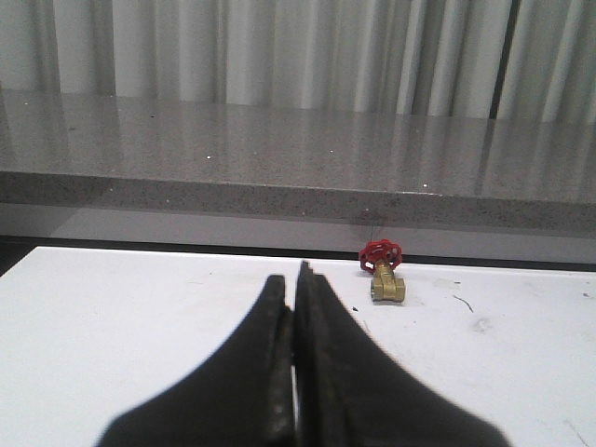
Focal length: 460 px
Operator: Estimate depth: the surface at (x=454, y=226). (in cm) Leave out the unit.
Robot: 57.5
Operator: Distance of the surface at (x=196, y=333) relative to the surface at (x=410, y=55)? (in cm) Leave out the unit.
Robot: 91.0
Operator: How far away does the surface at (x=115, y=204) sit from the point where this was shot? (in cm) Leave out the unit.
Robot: 56.4
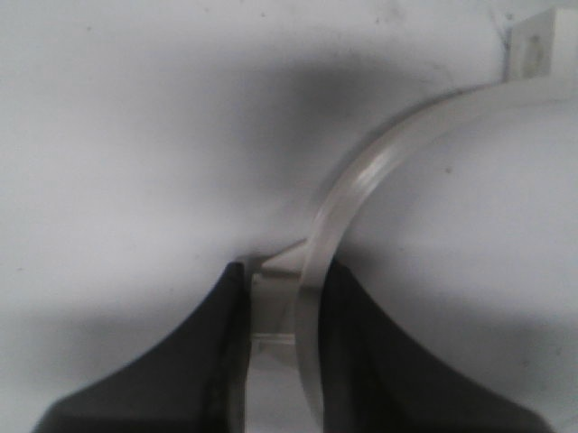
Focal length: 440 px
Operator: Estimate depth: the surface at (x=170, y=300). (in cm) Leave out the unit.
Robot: 12.4
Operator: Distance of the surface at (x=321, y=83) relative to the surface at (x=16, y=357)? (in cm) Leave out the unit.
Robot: 11.3
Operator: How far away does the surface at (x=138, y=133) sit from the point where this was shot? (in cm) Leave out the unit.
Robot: 11.8
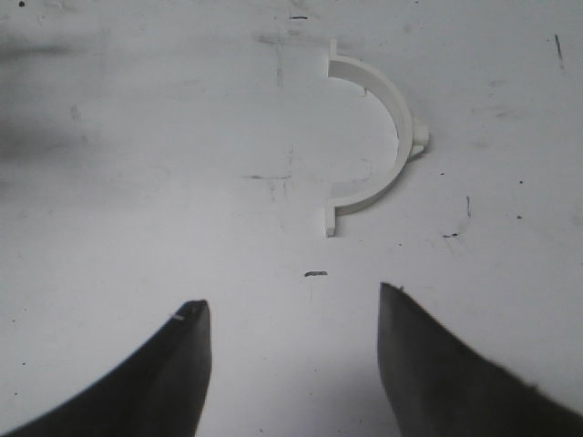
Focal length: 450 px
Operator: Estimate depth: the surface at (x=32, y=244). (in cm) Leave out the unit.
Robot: 31.4
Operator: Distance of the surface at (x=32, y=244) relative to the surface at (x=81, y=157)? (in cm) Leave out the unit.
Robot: 7.0
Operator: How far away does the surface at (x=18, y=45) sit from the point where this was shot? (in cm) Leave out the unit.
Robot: 36.7
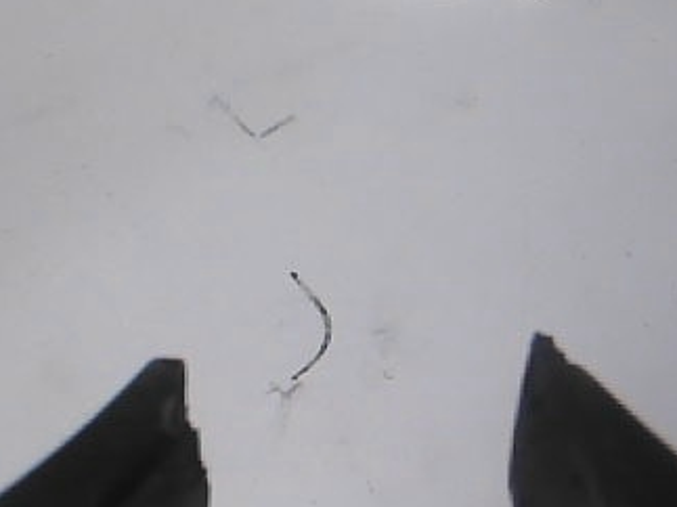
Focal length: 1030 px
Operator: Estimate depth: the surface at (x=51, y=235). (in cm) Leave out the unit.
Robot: 39.4
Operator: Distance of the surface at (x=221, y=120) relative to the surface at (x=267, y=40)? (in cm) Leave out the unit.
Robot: 4.4
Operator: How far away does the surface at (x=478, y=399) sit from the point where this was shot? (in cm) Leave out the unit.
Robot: 36.7
